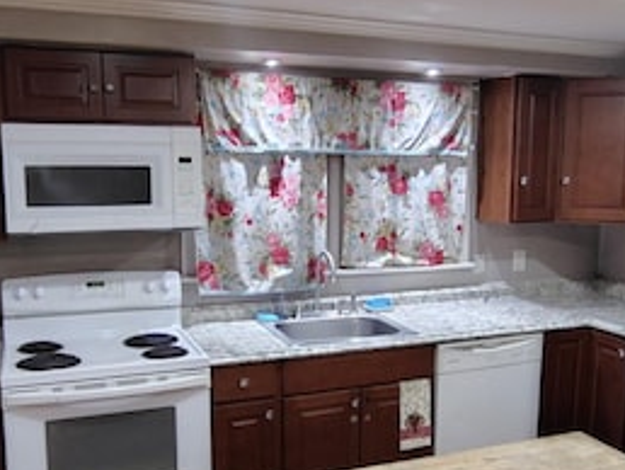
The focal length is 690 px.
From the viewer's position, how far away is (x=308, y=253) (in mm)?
3603

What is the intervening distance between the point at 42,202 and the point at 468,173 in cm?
225

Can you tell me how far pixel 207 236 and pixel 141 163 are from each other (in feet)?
2.10

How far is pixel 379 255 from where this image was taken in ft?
12.3

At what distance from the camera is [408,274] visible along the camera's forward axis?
3.82m

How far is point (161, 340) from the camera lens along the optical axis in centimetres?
298

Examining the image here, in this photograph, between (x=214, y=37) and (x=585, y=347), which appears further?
(x=585, y=347)

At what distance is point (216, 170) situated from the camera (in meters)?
3.37

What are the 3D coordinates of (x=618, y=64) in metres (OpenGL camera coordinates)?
(1.60, 0.88, -3.63)

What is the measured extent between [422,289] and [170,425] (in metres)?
1.71

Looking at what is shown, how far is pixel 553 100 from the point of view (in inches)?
142

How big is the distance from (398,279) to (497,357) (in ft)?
2.51

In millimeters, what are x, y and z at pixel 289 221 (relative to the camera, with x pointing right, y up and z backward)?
(-112, 58, -3516)

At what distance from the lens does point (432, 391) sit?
3.16 m

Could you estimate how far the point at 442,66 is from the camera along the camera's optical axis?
3.36m

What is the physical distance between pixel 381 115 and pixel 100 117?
1489 mm

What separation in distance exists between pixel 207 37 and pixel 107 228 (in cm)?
87

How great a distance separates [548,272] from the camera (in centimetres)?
415

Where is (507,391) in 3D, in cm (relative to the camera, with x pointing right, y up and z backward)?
(94, -76, -329)

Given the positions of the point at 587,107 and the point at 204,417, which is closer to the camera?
the point at 204,417
